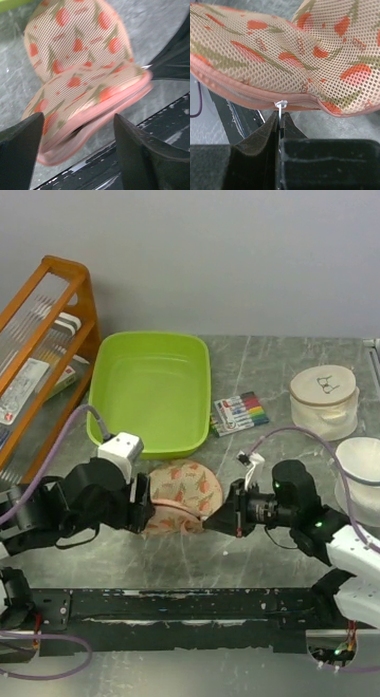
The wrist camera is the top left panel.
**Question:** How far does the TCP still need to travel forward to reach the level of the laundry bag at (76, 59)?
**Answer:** 136 millimeters

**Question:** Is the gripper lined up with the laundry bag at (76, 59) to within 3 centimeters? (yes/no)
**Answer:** no

